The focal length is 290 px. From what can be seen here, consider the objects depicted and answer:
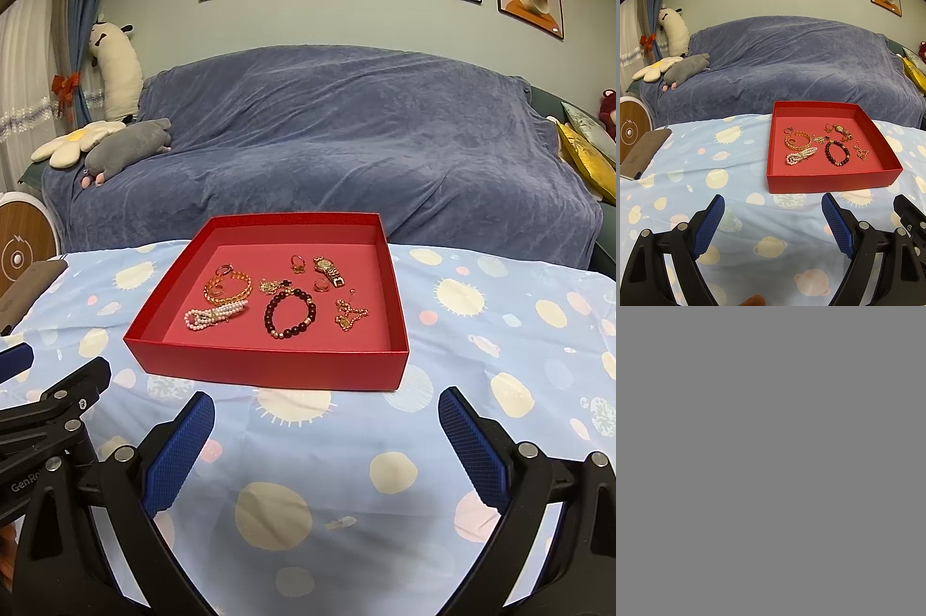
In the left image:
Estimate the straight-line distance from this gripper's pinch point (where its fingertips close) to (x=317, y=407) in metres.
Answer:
0.102

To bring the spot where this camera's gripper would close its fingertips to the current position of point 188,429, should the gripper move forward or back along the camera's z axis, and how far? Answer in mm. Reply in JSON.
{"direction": "back", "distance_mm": 41}

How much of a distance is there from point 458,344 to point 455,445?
193 millimetres

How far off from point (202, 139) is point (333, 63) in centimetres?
66.7

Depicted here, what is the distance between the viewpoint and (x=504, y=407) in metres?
0.197

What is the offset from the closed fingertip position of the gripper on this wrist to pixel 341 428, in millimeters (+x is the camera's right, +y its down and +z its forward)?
(17, 55, 78)

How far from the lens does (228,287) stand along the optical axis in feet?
1.127

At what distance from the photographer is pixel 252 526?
0.500ft

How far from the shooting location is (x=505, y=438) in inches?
2.66

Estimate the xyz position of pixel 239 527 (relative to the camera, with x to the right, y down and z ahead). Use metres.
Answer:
(-0.049, 0.146, 0.152)

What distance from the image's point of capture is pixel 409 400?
222 millimetres

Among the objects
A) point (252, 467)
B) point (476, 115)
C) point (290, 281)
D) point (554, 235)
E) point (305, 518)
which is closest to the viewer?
point (305, 518)

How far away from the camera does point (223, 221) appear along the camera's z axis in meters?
0.394

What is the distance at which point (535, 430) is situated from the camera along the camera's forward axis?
0.578 feet

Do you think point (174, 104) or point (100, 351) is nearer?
point (100, 351)

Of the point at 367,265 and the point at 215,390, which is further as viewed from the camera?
the point at 367,265

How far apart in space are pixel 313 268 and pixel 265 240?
9.5cm

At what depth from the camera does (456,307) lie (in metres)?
0.302

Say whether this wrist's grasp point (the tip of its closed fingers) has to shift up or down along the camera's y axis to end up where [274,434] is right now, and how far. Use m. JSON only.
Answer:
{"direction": "down", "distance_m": 0.059}

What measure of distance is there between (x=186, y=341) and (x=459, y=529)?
0.958 feet

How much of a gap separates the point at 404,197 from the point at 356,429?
0.695m

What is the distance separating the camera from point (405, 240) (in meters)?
0.778

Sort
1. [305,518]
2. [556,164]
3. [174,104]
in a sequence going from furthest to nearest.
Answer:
[174,104] → [556,164] → [305,518]

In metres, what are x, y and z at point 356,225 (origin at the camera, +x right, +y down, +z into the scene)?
(0.064, -0.112, 0.380)

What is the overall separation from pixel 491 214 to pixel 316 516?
866 millimetres

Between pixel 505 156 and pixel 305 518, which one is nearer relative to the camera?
pixel 305 518

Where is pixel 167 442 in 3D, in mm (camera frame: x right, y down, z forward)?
(-43, 41, 75)
